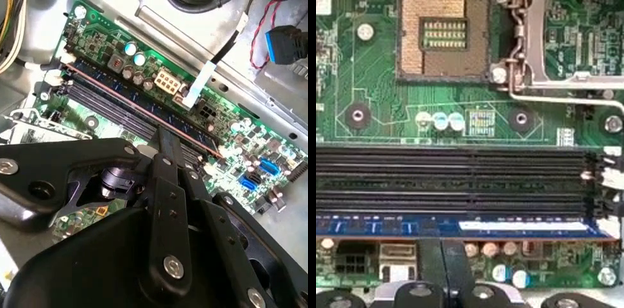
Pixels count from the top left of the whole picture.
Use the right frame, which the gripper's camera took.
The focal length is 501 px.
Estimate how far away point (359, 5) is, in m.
0.23
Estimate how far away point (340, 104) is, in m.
0.23
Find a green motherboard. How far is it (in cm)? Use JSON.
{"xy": [366, 84], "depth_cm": 22.9}
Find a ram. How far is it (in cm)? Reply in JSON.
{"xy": [518, 223], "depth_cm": 21.8}
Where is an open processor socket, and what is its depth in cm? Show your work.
Pixel: (445, 33)
Endpoints: (399, 34), (488, 36)
Size in pixels = √((488 - 399)² + (36 - 34)²) = 89 px
Physical size ≈ 4.1 cm
Distance from the camera = focal length × physical size / size in pixels = 501 × 4.1 / 89 = 23.1 cm
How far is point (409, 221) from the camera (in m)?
0.22
